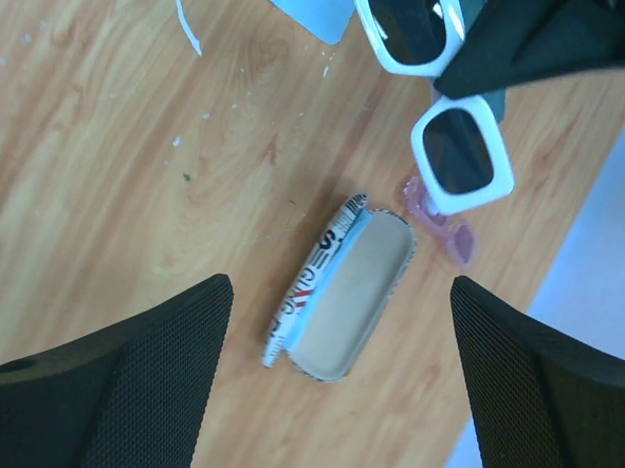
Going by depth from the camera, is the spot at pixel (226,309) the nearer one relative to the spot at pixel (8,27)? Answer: yes
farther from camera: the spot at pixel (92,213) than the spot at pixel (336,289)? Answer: no
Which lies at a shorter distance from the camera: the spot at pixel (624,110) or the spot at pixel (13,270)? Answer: the spot at pixel (13,270)
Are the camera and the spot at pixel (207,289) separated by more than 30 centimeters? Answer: no
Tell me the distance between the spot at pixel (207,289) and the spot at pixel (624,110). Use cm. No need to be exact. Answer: 73 centimeters
